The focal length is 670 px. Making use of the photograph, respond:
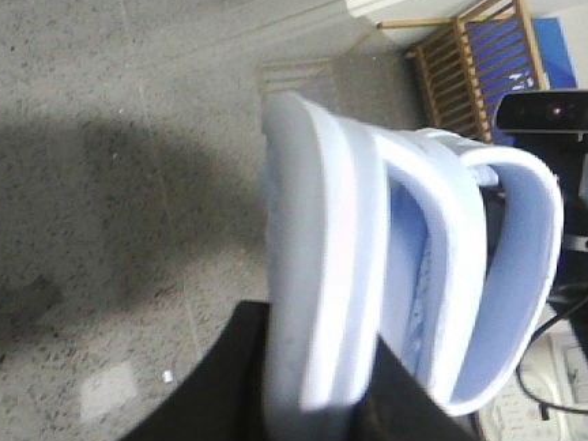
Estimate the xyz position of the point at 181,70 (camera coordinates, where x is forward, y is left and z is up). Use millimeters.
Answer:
(524, 88, 118)

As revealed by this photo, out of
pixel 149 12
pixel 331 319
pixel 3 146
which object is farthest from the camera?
pixel 149 12

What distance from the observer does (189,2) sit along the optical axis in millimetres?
571

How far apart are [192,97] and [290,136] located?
0.440 meters

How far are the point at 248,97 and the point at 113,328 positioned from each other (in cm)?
32.9

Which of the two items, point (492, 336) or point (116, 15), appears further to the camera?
point (116, 15)

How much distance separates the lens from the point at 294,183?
101 mm

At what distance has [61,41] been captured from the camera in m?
0.389

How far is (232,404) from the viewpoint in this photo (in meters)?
0.079

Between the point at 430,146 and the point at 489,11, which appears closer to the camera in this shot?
the point at 430,146

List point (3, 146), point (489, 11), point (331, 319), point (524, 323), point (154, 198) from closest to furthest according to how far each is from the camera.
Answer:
point (331, 319) → point (524, 323) → point (3, 146) → point (154, 198) → point (489, 11)

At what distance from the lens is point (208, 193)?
20.37 inches

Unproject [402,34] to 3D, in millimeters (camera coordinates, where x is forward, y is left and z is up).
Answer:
(1582, -259, 445)

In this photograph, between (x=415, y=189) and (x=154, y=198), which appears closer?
(x=415, y=189)

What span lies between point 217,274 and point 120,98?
14.6 cm

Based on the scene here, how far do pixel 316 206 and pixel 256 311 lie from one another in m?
0.024

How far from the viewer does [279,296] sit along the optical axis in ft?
0.315

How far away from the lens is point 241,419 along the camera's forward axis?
0.078m

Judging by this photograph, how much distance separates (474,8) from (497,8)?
0.172 feet

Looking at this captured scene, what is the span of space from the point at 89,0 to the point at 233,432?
409 millimetres

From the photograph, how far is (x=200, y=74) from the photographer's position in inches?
21.95

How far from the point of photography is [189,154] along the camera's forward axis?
50.3 cm

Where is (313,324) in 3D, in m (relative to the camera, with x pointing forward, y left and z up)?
(0.092, -0.003, -0.014)
